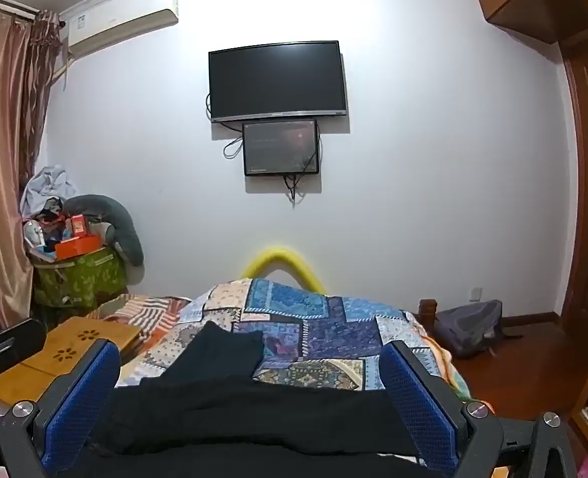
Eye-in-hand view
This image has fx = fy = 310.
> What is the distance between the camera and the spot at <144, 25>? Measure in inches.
58.5 inches
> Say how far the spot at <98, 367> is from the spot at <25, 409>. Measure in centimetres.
3.3 centimetres
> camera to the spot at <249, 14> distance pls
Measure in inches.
59.1 inches
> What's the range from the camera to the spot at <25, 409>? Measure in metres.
0.051 metres
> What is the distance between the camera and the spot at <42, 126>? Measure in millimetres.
1610 millimetres
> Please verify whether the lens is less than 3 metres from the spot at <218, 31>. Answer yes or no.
yes
